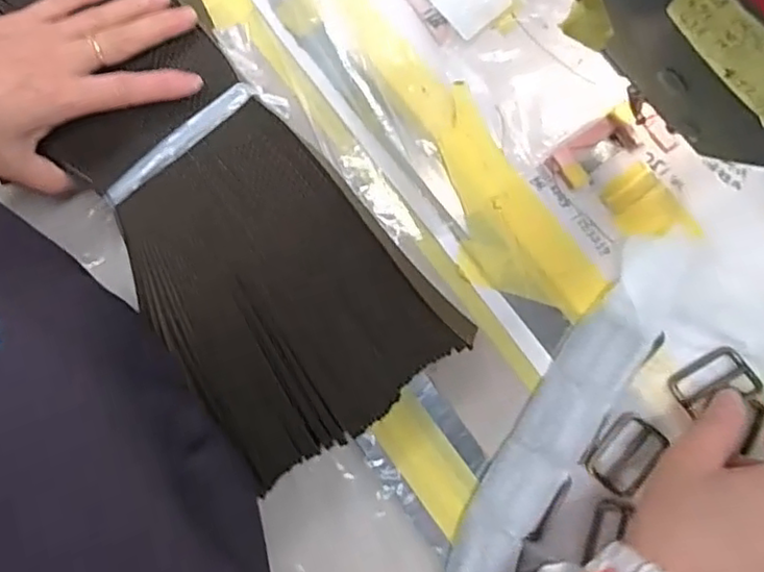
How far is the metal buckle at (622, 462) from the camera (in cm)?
37.1
